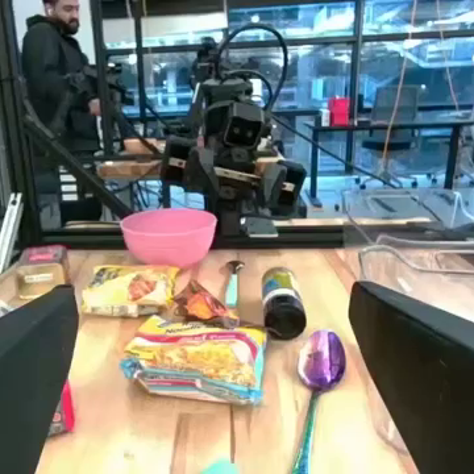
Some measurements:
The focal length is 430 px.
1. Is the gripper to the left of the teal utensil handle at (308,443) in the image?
yep
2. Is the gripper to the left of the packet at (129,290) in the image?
nope
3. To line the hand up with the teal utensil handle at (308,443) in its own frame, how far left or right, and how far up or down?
You'd move 8.2 cm to the right and 20.5 cm down.
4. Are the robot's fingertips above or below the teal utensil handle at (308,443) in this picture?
In the picture, the robot's fingertips are above the teal utensil handle at (308,443).
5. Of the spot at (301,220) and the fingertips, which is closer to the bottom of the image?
The fingertips are closer to the bottom edge than the spot at (301,220).
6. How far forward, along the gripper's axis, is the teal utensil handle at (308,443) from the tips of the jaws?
Approximately 15.1 cm.
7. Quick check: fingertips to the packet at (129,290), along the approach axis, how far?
Close to 36.6 cm.
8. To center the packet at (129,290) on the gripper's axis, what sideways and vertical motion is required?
The sideways and vertical offset from the gripper's axis to the packet at (129,290) is 7.8 cm to the left and 19.1 cm down.
